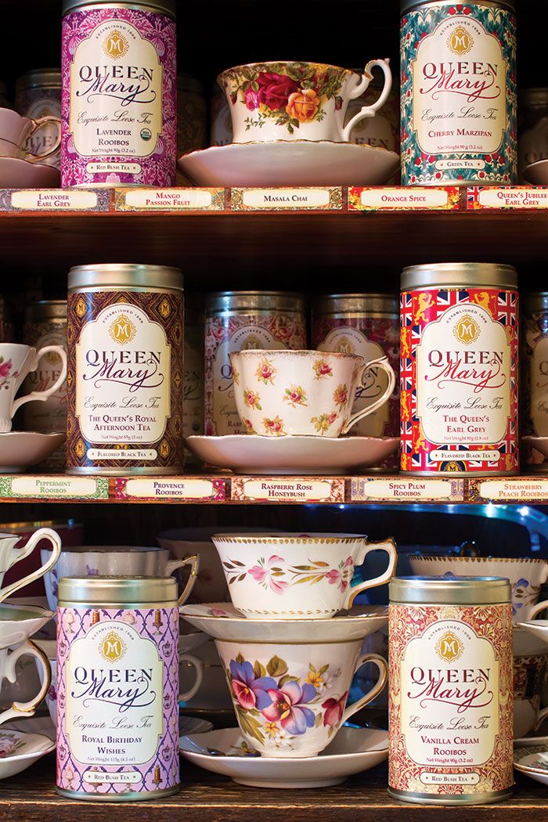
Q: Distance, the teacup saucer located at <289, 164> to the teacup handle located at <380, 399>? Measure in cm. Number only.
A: 16.3
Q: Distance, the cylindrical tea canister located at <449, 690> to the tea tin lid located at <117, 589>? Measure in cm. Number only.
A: 20.9
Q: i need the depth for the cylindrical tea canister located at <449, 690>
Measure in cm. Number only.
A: 101.7
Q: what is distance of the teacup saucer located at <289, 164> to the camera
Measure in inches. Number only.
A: 42.5
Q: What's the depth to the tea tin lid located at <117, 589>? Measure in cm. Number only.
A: 103.4
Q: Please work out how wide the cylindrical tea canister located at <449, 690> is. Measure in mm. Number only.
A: 74
